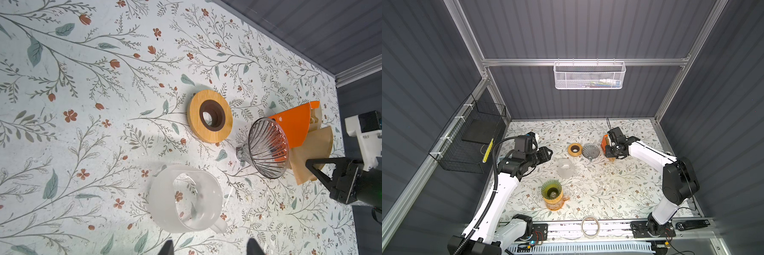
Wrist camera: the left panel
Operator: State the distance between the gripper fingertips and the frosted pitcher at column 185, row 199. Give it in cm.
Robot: 24.7
